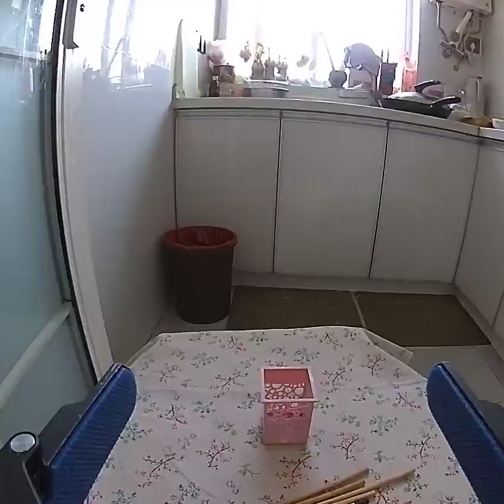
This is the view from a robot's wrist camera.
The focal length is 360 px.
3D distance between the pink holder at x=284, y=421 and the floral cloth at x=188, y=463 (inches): 6.2
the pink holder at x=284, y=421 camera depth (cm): 48.1
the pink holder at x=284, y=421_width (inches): 2.8
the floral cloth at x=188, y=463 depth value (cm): 45.5
